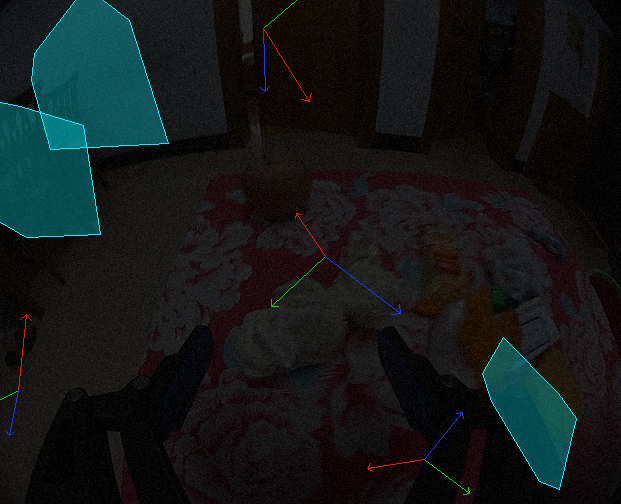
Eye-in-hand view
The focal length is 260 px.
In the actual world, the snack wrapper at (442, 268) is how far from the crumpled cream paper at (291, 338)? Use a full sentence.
As the crow flies, the snack wrapper at (442, 268) to the crumpled cream paper at (291, 338) is 0.142 metres.
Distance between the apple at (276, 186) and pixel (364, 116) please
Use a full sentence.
distance from the apple at (276, 186) to pixel (364, 116) is roughly 1.583 metres
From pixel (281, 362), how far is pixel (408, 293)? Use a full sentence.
The distance from pixel (281, 362) to pixel (408, 293) is 0.127 metres.
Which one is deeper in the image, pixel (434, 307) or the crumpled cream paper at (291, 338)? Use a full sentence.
From the camera's viewpoint, the farther of the crumpled cream paper at (291, 338) and pixel (434, 307) is pixel (434, 307).
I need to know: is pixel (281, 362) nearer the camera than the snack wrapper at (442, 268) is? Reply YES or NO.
YES
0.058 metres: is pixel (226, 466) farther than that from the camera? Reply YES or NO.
YES
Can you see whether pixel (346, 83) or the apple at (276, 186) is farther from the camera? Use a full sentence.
Of the two, pixel (346, 83) and the apple at (276, 186), the farther is pixel (346, 83).
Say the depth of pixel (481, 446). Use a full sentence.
The z-distance from the camera to pixel (481, 446) is 0.111 metres.
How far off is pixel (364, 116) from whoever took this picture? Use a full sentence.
The distance between the lens and pixel (364, 116) is 1.520 metres.
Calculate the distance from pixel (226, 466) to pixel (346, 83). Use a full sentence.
The Euclidean distance from pixel (226, 466) to pixel (346, 83) measures 1.950 metres.
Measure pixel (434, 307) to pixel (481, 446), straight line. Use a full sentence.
A string stretched from pixel (434, 307) to pixel (481, 446) would measure 0.119 metres.
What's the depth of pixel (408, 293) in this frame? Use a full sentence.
Relative to the camera, pixel (408, 293) sits at a depth of 0.205 metres.
